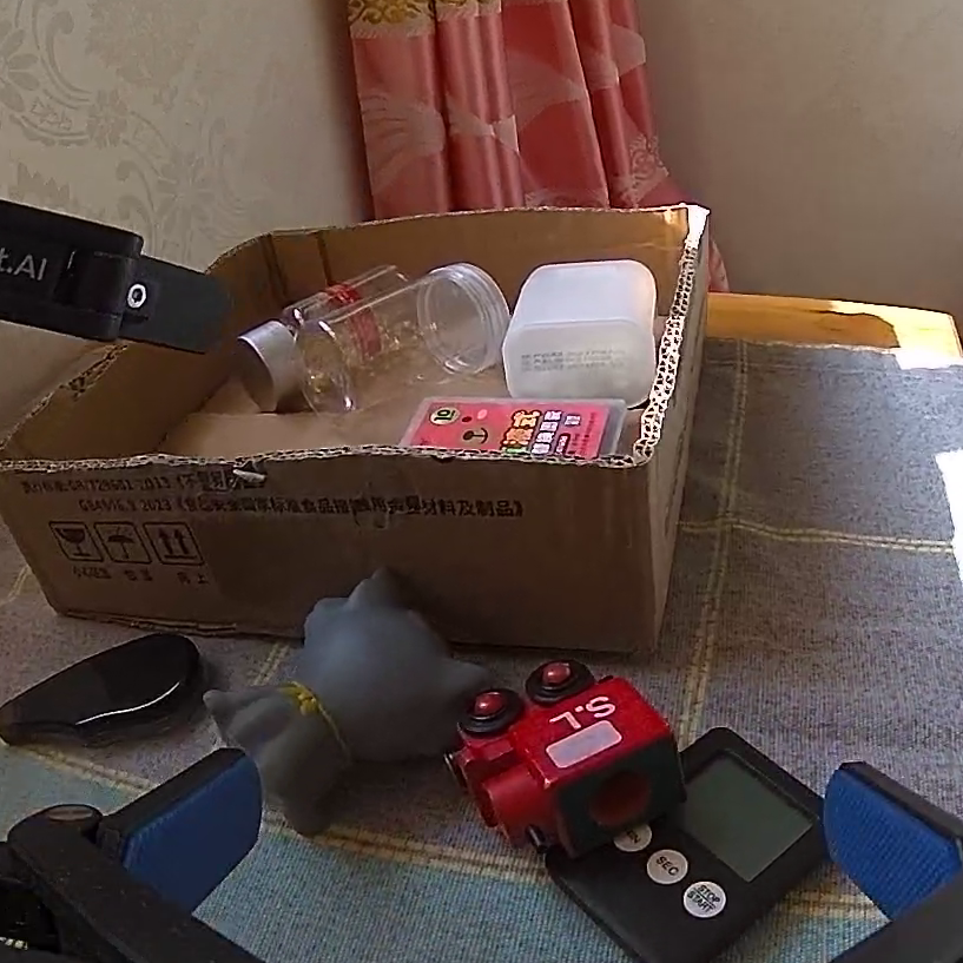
Question: Is the strip of image to the left of the black oval case at (105, 696) wider than the strip to its right?
Answer: no

Question: Pulling the black oval case at (105, 696) toward the side edge of the photo it's closest to: right or left?
Answer: left

Question: Suppose someone pokes the black timer so it slides left in the picture; does it go toward the centre or away from the centre of the frame?
Answer: toward the centre

